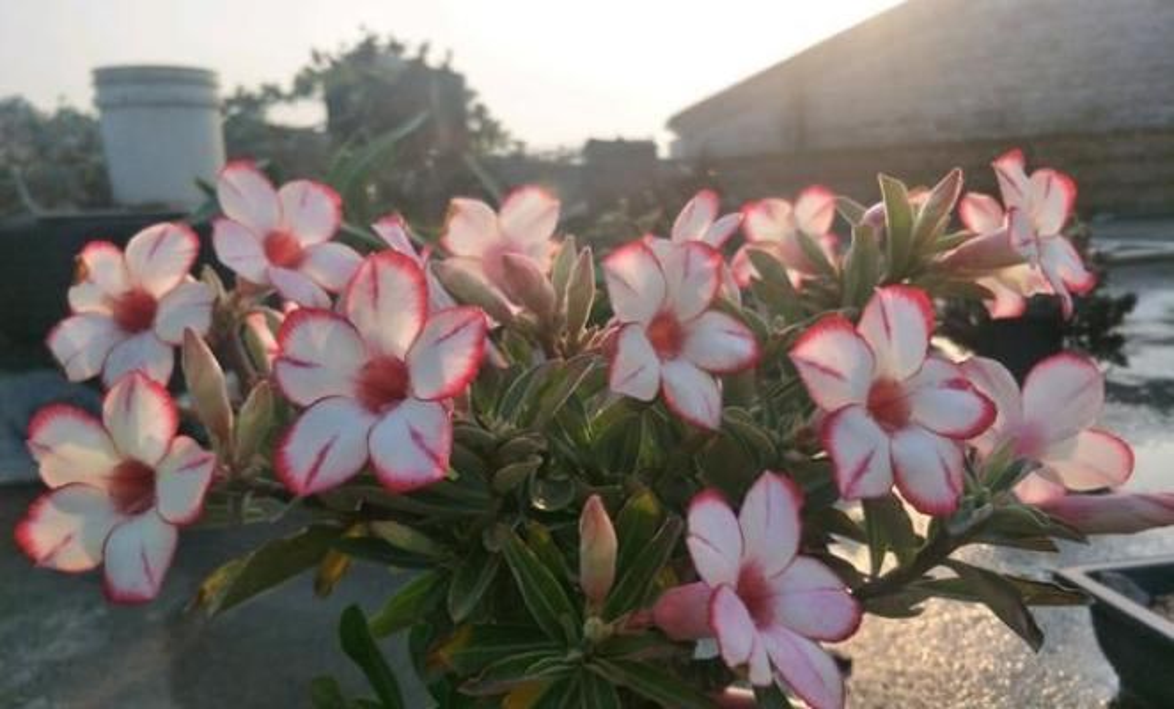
estimated 3D distance, the pink and white flower at pixel (375, 381) to the narrow green leaf at pixel (265, 568) (inches) = 4
camera depth of the green leaf at pixel (1017, 582) (inches) = 21
the green leaf at pixel (1017, 582) → the flower bud at pixel (206, 387) length (inches) = 10
farther from camera (the pink and white flower at pixel (375, 381) vs the narrow green leaf at pixel (265, 568)) = narrow green leaf
depth to the flower bud at pixel (206, 387) (inches) = 19
the point at (362, 337) observed depth (inches) = 18
the point at (580, 413) range from camera (inches) = 21
